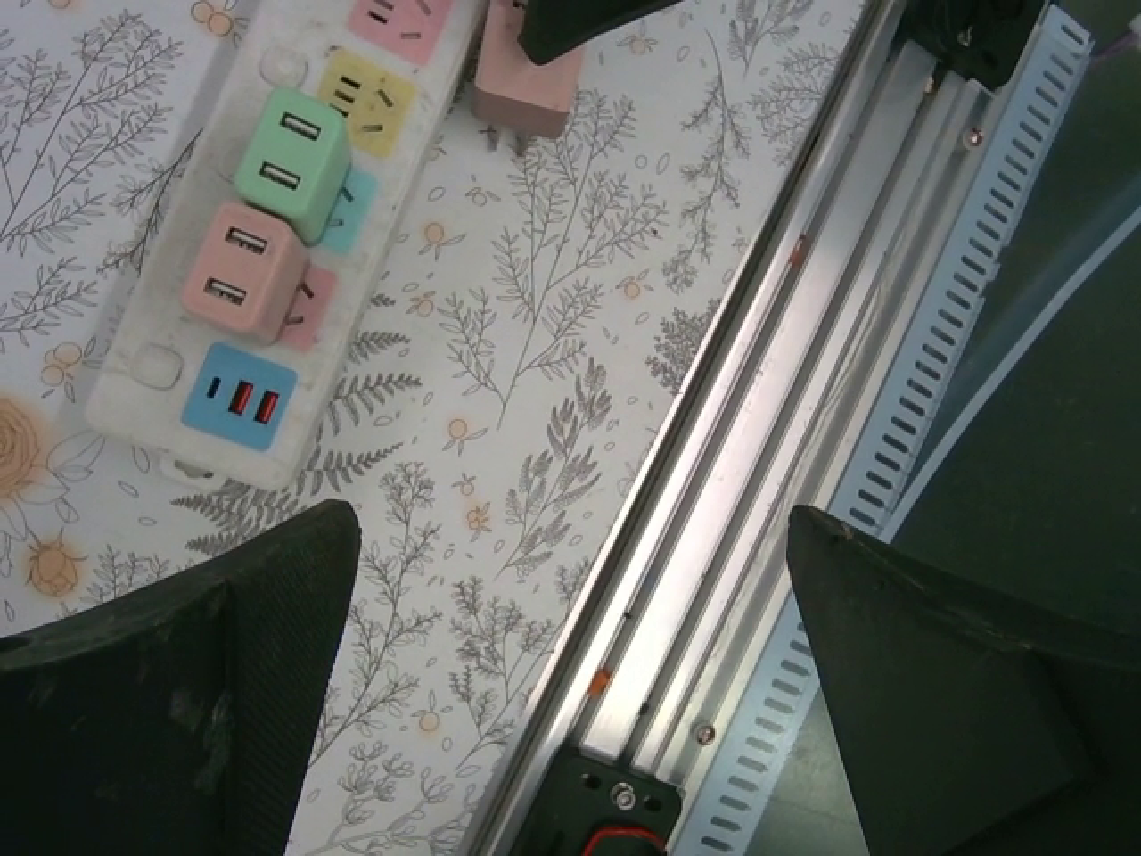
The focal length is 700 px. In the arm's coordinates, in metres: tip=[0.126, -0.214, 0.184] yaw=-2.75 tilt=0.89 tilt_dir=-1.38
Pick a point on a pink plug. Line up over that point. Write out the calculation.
Pink plug: pixel (246, 271)
Where the gripper would land: (480, 467)
Offset right in the image: about -0.085 m
Offset up in the image: about 0.070 m
Image right, in the arm's axes = (cos(yaw), sin(yaw)) = (cos(-2.75), sin(-2.75)) = (-0.924, -0.382)
Image up, in the arm's axes = (-sin(yaw), cos(yaw)) = (0.382, -0.924)
Move = offset right * image right + offset up * image up = -0.085 * (-0.924, -0.382) + 0.070 * (0.382, -0.924) = (0.105, -0.032) m
Target = tip + move = (0.126, -0.214) + (0.105, -0.032) = (0.231, -0.246) m
Distance to move = sqrt(0.105^2 + (-0.032)^2) = 0.110 m
Lined up already (within 0.02 m)? 0.110 >= 0.02, so no
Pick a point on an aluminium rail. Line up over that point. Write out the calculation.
Aluminium rail: pixel (767, 448)
Where the gripper would land: (480, 467)
Offset right in the image: about 0.148 m
Offset up in the image: about 0.008 m
Image right, in the arm's axes = (cos(yaw), sin(yaw)) = (cos(-2.75), sin(-2.75)) = (-0.924, -0.382)
Image up, in the arm's axes = (-sin(yaw), cos(yaw)) = (0.382, -0.924)
Move = offset right * image right + offset up * image up = 0.148 * (-0.924, -0.382) + 0.008 * (0.382, -0.924) = (-0.134, -0.064) m
Target = tip + move = (0.126, -0.214) + (-0.134, -0.064) = (-0.008, -0.278) m
Distance to move = sqrt((-0.134)^2 + (-0.064)^2) = 0.148 m
Lined up already (within 0.02 m)? 0.148 >= 0.02, so no
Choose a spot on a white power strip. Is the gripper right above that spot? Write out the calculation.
White power strip: pixel (211, 373)
Where the gripper would land: (480, 467)
Offset right in the image: about -0.107 m
Offset up in the image: about 0.040 m
Image right, in the arm's axes = (cos(yaw), sin(yaw)) = (cos(-2.75), sin(-2.75)) = (-0.924, -0.382)
Image up, in the arm's axes = (-sin(yaw), cos(yaw)) = (0.382, -0.924)
Move = offset right * image right + offset up * image up = -0.107 * (-0.924, -0.382) + 0.040 * (0.382, -0.924) = (0.114, 0.004) m
Target = tip + move = (0.126, -0.214) + (0.114, 0.004) = (0.240, -0.210) m
Distance to move = sqrt(0.114^2 + 0.004^2) = 0.114 m
Lined up (within 0.02 m)? 0.114 >= 0.02, so no
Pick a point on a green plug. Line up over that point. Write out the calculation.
Green plug: pixel (295, 161)
Where the gripper would land: (480, 467)
Offset right in the image: about -0.070 m
Offset up in the image: about 0.107 m
Image right, in the arm's axes = (cos(yaw), sin(yaw)) = (cos(-2.75), sin(-2.75)) = (-0.924, -0.382)
Image up, in the arm's axes = (-sin(yaw), cos(yaw)) = (0.382, -0.924)
Move = offset right * image right + offset up * image up = -0.070 * (-0.924, -0.382) + 0.107 * (0.382, -0.924) = (0.106, -0.072) m
Target = tip + move = (0.126, -0.214) + (0.106, -0.072) = (0.232, -0.286) m
Distance to move = sqrt(0.106^2 + (-0.072)^2) = 0.128 m
Lined up already (within 0.02 m)? 0.128 >= 0.02, so no
